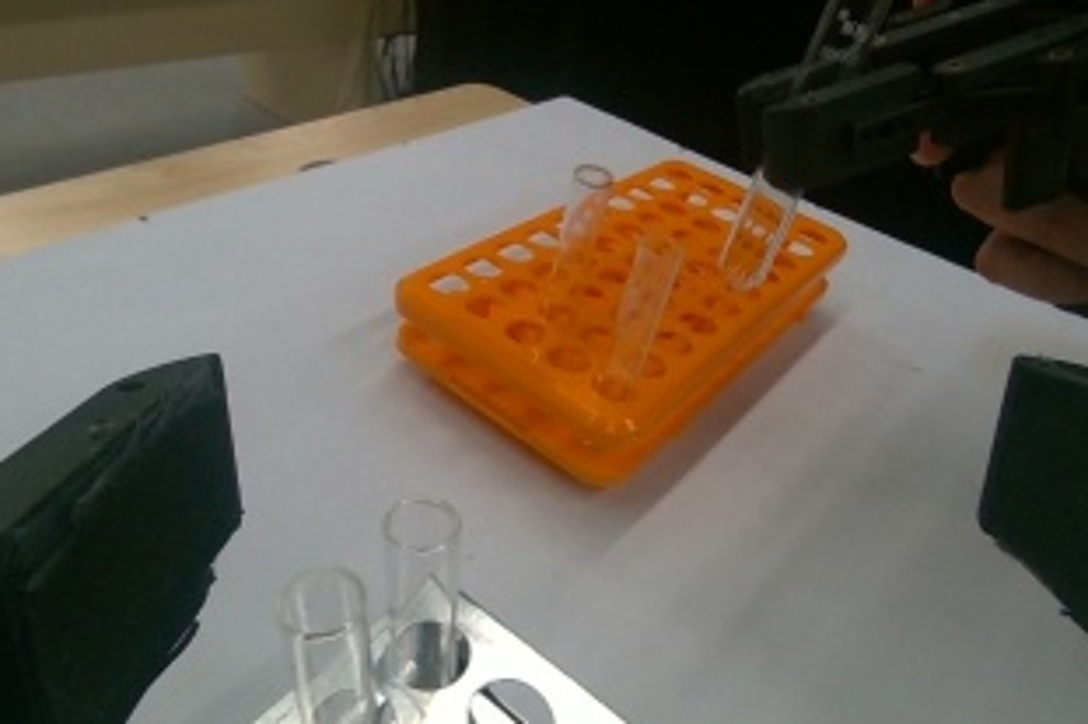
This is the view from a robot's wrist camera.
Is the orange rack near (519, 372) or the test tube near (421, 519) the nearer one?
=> test tube
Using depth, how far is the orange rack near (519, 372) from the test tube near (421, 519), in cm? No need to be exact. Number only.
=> 15
